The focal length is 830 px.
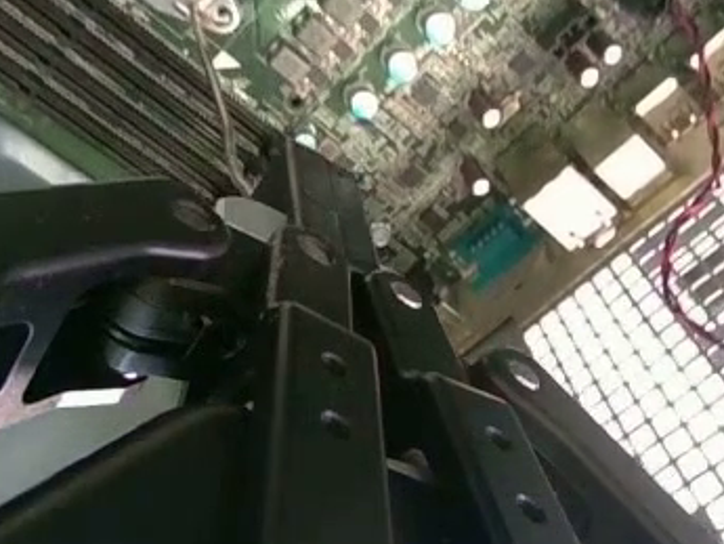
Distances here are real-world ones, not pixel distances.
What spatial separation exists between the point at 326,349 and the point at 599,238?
165mm

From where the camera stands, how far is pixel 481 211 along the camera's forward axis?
0.269 metres

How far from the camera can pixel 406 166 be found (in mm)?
257

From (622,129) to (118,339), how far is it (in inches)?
6.76

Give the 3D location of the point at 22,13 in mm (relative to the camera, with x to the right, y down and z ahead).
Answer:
(-92, -70, 212)

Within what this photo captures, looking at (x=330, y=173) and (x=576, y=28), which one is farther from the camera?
(x=576, y=28)

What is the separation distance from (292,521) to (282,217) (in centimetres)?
7.4

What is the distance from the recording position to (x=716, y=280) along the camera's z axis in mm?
212

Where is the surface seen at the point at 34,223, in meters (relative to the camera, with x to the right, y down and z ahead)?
(-0.037, -0.005, 0.091)

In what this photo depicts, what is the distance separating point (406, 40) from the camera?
233mm

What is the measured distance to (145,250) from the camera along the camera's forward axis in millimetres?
99

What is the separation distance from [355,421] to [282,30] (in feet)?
0.539

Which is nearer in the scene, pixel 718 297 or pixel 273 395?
pixel 273 395

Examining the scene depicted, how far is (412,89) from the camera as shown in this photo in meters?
0.243

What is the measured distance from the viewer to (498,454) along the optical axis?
93 mm

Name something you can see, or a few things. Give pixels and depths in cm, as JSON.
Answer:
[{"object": "thin socket lever", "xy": [219, 93], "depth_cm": 23.1}]

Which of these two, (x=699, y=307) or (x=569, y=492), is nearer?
(x=569, y=492)

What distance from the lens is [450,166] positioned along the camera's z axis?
25.9cm
